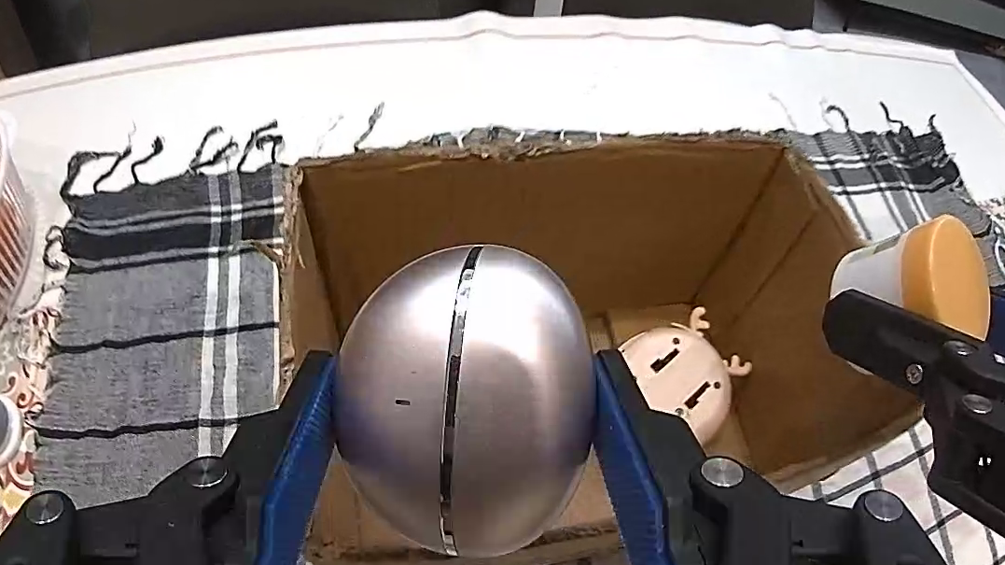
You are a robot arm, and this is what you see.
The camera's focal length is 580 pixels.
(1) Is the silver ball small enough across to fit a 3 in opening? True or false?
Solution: True
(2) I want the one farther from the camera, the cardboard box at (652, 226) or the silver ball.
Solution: The cardboard box
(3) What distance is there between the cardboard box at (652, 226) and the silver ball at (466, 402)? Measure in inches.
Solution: 8.1 in
